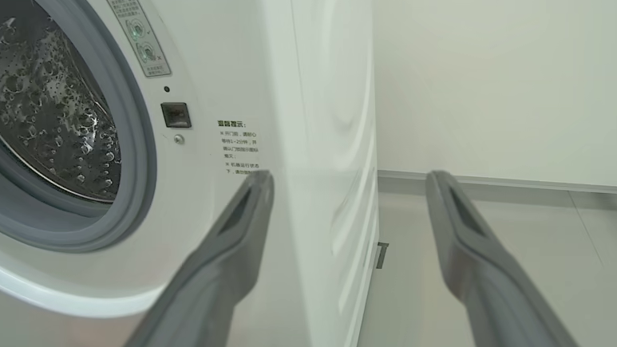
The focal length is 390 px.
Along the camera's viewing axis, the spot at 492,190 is 1062mm out.
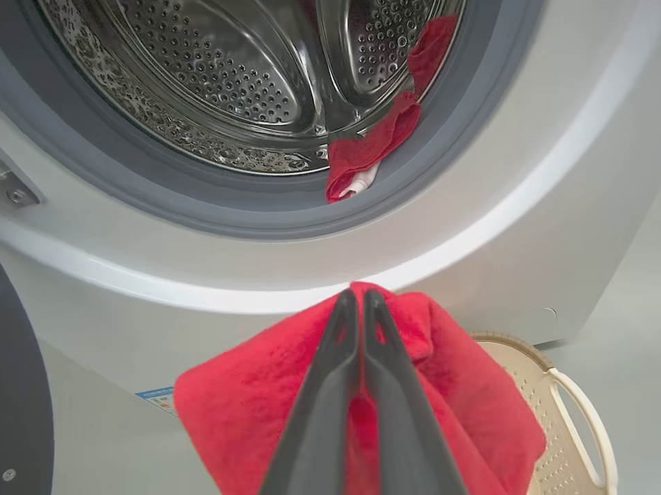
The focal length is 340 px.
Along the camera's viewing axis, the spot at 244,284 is 325mm out.
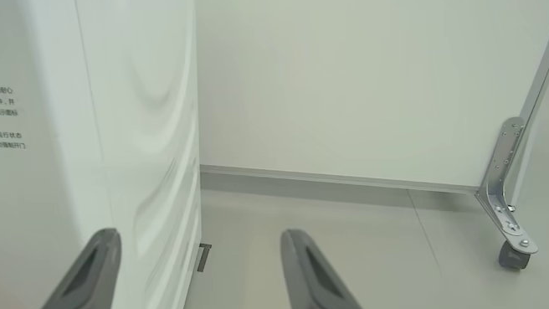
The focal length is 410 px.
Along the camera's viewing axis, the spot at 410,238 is 942mm out.
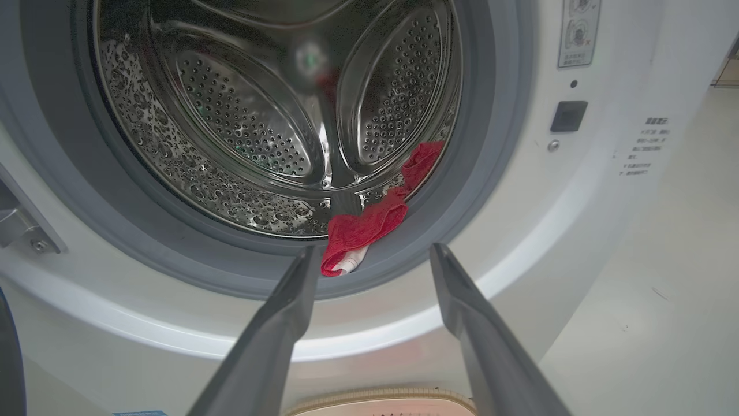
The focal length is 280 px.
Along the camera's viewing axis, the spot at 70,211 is 203mm out.
